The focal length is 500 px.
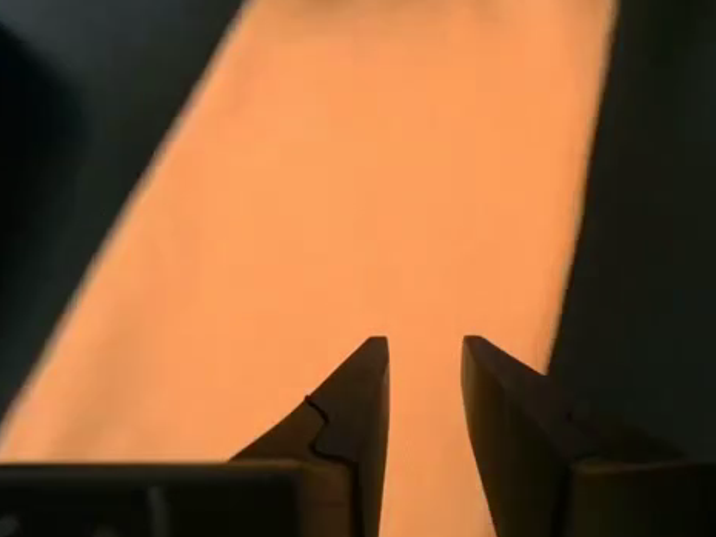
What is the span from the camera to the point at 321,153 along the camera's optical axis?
0.245m

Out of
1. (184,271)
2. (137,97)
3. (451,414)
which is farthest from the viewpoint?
(137,97)

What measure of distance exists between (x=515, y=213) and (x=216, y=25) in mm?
210

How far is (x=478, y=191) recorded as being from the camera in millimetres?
225

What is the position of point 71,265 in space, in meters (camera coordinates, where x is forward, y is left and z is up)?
(0.249, 0.140, 0.001)

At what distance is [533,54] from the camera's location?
25.0 centimetres

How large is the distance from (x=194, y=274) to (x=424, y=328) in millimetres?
106

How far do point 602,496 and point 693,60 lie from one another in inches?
10.27

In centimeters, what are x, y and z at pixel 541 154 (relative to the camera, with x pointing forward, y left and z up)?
(22.7, -8.5, 5.3)

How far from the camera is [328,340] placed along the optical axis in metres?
0.206

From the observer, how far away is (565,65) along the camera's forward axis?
0.802 feet

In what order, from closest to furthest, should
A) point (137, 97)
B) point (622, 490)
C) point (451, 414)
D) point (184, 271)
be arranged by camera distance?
1. point (622, 490)
2. point (451, 414)
3. point (184, 271)
4. point (137, 97)

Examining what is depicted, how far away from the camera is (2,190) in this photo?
27.8cm

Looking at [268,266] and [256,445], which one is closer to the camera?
[256,445]

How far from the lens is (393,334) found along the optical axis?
0.671 ft

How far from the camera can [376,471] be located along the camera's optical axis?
0.080 meters

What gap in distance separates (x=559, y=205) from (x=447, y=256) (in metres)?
0.055

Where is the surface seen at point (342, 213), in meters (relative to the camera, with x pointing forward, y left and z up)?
(0.231, 0.007, 0.025)

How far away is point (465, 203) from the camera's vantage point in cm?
22.3

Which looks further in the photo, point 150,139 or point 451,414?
point 150,139

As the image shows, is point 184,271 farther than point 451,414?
Yes

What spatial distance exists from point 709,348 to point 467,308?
9.2 cm

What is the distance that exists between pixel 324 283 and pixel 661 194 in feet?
0.496
